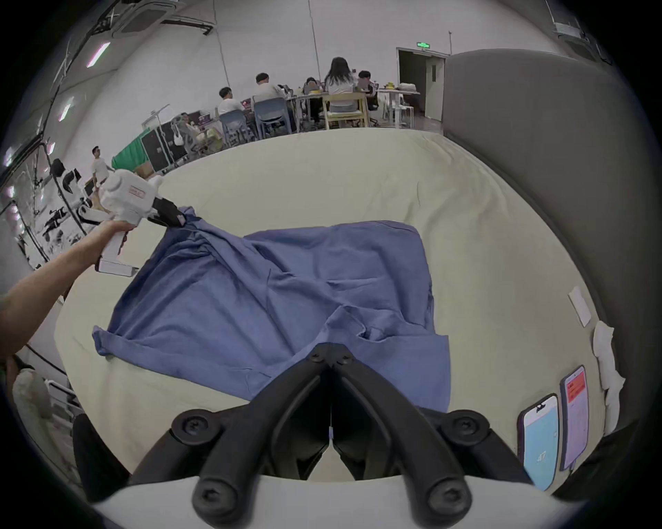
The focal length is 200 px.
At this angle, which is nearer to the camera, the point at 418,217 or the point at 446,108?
the point at 418,217

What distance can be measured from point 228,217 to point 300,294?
31.6cm

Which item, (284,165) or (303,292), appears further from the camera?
(284,165)

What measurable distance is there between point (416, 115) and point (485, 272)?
7.11 metres

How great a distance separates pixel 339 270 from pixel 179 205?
66.6cm

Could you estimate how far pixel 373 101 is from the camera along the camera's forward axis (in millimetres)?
2925

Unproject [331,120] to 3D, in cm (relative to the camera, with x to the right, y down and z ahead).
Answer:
(1.1, -193.2, 217.3)

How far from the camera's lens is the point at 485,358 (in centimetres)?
17.3

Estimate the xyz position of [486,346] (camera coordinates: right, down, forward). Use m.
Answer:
(0.195, 0.102, 0.182)

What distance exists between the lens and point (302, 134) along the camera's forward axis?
0.95 meters

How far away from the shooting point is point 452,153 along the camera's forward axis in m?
0.61

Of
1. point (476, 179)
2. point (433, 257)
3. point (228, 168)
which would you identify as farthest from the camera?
point (228, 168)

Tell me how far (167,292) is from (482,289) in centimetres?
53.2

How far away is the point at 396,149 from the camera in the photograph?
63.2 cm

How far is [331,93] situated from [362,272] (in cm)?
270.9

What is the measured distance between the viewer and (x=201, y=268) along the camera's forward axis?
1.008ft

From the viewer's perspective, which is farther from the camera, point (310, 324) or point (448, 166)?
point (448, 166)

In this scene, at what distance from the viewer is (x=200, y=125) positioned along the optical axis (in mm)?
2810

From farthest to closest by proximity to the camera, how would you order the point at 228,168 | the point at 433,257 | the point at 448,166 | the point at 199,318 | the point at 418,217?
the point at 228,168 > the point at 448,166 > the point at 418,217 > the point at 433,257 > the point at 199,318

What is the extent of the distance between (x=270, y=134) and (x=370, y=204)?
3.25m

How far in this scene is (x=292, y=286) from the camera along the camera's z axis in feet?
0.80

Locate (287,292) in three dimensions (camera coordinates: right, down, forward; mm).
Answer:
(-55, 35, 244)

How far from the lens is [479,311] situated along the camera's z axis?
21.4cm
